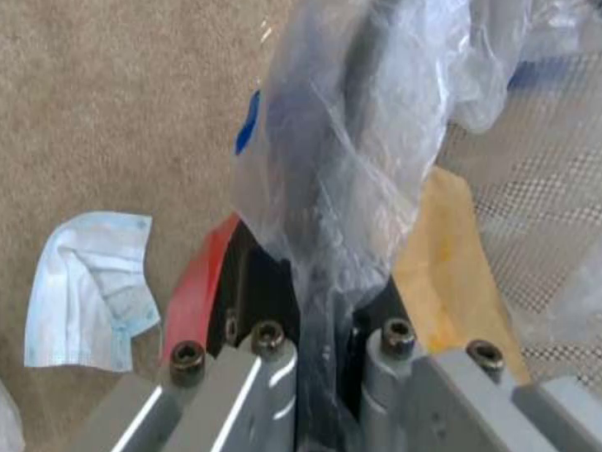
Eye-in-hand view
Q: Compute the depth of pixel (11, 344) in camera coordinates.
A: 0.334 meters
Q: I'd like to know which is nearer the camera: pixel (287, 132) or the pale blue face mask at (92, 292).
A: Pixel (287, 132)
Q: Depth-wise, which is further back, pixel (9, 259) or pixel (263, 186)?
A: Pixel (9, 259)
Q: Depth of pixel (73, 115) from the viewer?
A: 0.380 meters
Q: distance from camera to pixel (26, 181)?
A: 0.356 meters
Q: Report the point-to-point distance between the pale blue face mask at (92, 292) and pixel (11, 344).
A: 0.078 meters
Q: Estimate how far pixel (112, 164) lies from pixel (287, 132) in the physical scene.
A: 0.332 meters
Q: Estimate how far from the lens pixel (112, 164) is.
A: 0.388 meters
